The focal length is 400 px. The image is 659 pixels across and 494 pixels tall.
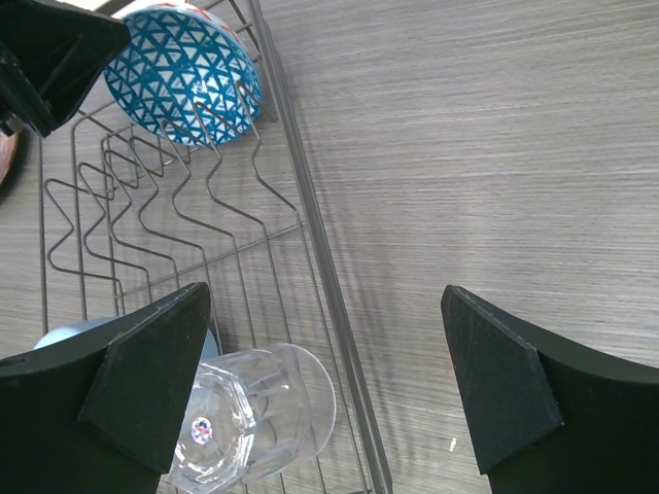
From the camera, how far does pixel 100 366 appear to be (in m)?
0.081

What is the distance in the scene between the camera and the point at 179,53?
1.016ft

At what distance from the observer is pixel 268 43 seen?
1.220 ft

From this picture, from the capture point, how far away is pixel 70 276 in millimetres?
425

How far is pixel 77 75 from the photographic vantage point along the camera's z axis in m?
0.225

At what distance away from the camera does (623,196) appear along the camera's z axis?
25.8 centimetres

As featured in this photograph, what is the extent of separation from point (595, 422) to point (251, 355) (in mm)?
209

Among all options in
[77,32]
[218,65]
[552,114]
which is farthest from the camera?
[218,65]

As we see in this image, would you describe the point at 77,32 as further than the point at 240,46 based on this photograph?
No

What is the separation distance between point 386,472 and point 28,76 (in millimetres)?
316

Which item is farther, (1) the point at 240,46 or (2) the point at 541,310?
(1) the point at 240,46

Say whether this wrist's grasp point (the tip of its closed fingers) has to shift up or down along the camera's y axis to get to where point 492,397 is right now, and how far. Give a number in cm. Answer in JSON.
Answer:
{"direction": "down", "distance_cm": 2.0}

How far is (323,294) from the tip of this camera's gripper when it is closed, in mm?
171

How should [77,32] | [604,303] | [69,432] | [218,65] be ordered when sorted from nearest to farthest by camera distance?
[69,432] < [77,32] < [604,303] < [218,65]

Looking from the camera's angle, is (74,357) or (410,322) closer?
(74,357)

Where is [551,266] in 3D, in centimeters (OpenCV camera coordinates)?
(14.6, 1.3, 26.5)

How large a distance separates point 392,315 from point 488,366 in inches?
7.56

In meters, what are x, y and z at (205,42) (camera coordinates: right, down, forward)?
(-0.096, -0.155, 0.304)

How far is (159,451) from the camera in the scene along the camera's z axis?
109 mm

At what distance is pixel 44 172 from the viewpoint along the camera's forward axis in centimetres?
47.5

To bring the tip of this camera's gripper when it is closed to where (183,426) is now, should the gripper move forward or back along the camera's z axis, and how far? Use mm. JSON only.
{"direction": "forward", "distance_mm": 61}

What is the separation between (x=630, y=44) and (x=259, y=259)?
0.313 metres

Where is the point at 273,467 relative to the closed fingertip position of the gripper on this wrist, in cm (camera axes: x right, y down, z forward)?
(-3.0, 10.7, 7.7)

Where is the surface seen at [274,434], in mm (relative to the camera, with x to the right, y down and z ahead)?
(-31, 102, 217)

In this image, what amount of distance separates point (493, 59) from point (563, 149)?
0.090 m

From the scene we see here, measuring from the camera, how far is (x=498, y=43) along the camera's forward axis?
12.12 inches

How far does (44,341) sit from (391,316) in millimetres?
221
